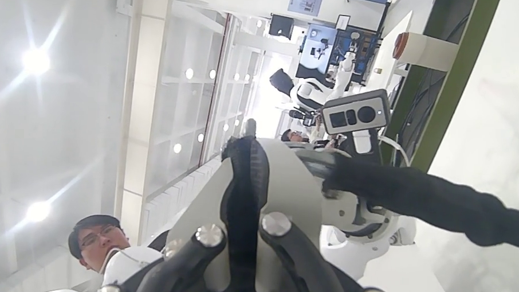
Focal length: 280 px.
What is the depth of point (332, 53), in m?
5.184
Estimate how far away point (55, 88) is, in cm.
334.9
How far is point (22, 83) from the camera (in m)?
2.985
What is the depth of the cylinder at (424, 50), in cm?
70.0
